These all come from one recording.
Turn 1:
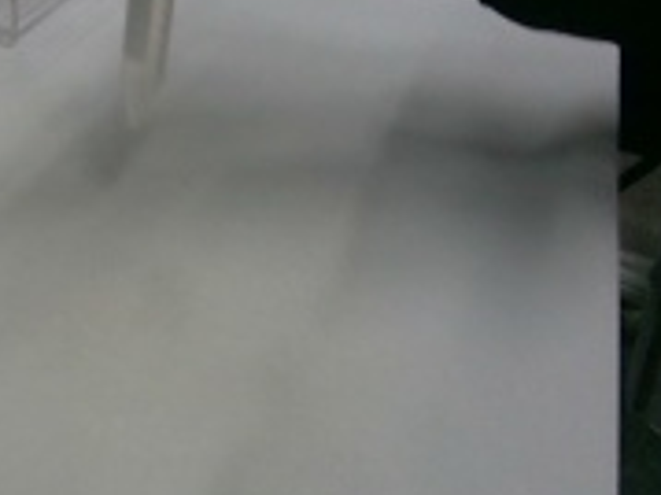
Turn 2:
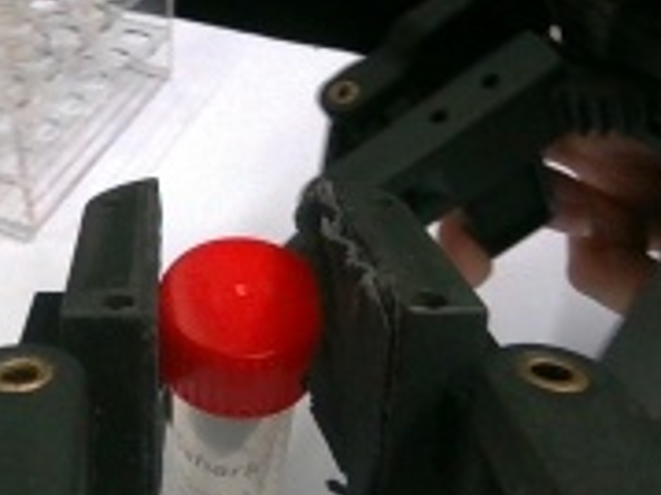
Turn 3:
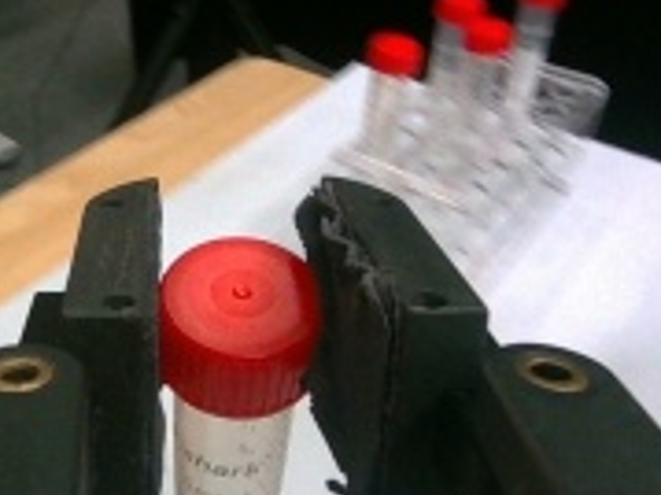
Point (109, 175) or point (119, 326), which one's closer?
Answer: Point (119, 326).
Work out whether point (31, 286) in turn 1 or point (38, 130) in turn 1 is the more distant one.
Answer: Point (38, 130) in turn 1.
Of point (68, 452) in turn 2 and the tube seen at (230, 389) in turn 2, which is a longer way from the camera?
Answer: The tube seen at (230, 389) in turn 2.
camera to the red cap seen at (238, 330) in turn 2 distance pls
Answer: 8.3 cm.
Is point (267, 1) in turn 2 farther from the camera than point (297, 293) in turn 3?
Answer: Yes.
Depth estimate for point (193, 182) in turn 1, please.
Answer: 35.6 cm.
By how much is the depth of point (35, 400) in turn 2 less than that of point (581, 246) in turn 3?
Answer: 41.6 cm.
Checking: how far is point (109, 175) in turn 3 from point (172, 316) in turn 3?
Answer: 46.1 cm.
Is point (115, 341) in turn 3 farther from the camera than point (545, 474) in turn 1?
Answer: No.
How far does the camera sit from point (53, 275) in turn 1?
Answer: 29.5 cm.
